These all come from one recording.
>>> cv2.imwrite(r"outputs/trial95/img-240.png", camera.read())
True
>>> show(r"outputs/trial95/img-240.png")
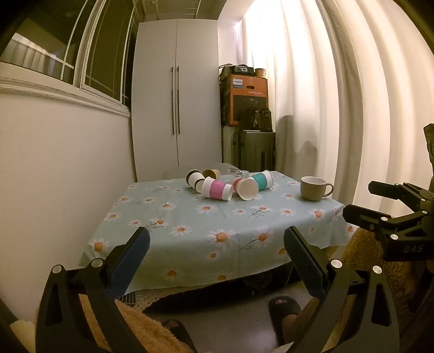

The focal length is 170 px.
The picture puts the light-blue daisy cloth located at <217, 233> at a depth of three hundred seventy-nine millimetres.
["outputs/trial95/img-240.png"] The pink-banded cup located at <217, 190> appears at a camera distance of five hundred forty-five millimetres.
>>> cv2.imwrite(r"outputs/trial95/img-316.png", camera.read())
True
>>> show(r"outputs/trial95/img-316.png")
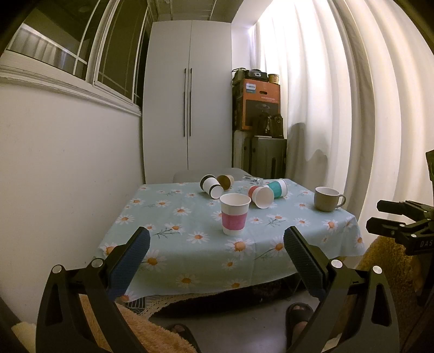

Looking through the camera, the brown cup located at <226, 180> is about seven hundred five millimetres away.
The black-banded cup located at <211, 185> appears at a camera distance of six hundred twenty-four millimetres.
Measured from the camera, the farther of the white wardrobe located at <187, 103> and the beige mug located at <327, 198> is the white wardrobe.
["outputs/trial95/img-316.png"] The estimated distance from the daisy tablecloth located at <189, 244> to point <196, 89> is one thousand seven hundred thirty-two millimetres.
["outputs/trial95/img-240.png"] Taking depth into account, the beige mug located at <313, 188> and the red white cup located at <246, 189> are two hundred thirty millimetres apart.
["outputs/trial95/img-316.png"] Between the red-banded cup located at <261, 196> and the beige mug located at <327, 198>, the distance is two hundred thirty-three millimetres.
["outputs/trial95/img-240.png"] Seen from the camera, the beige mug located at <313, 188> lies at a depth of four hundred ninety-five millimetres.
